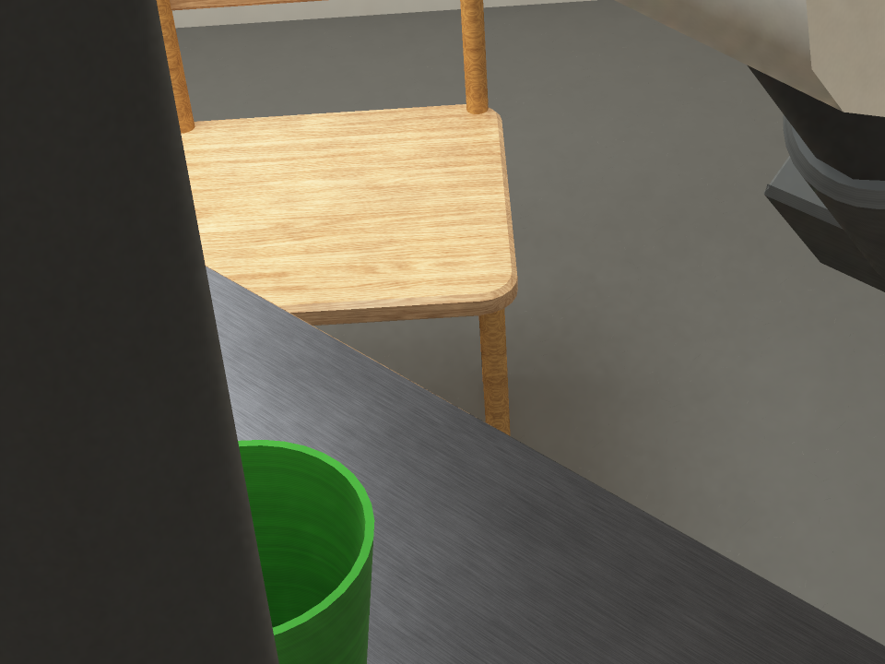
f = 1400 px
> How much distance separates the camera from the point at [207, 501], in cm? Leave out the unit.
19.9
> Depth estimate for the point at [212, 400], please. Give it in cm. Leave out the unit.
19.4
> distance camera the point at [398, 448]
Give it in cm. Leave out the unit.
63.7
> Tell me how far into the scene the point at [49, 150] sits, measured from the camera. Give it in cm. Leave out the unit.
15.3
